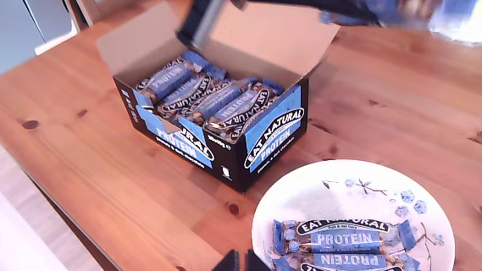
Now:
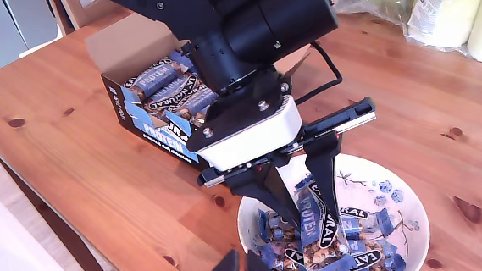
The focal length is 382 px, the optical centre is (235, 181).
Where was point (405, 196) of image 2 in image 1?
[428, 207]
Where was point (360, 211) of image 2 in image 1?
[380, 223]
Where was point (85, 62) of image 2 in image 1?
[98, 60]
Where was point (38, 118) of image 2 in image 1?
[52, 120]
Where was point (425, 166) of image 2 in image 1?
[450, 173]
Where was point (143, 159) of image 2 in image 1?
[156, 163]
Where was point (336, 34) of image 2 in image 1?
[356, 28]
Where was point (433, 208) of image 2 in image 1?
[458, 219]
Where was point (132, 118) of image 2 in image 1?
[145, 122]
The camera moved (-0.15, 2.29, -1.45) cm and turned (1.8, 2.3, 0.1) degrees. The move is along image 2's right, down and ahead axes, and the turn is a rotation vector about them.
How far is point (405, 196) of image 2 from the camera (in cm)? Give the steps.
Match in image 1: (428, 207)
Lens distortion: small
Corrected for the turn = (428, 207) rotated by (-1.8, -2.3, -0.1) degrees = (410, 218)
Parallax in y = 218 - 196 = 22 px
Pixels from centre = 218 - 181 = 37 px
Depth = (focal length * move down - pixels from centre * move ahead) / parallax = (382 * 2.29 - 37 * (-1.45)) / 22 = (874.78 - (-53.65)) / 22 = 928.43 / 22 = 42.2 cm
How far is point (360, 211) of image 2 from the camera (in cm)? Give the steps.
Match in image 1: (380, 223)
Lens distortion: small
Corrected for the turn = (380, 223) rotated by (-1.8, -2.3, -0.1) degrees = (363, 234)
Parallax in y = 234 - 211 = 23 px
Pixels from centre = 234 - 181 = 53 px
Depth = (focal length * move down - pixels from centre * move ahead) / parallax = (382 * 2.29 - 53 * (-1.45)) / 23 = (874.78 - (-76.85)) / 23 = 951.63 / 23 = 41.4 cm
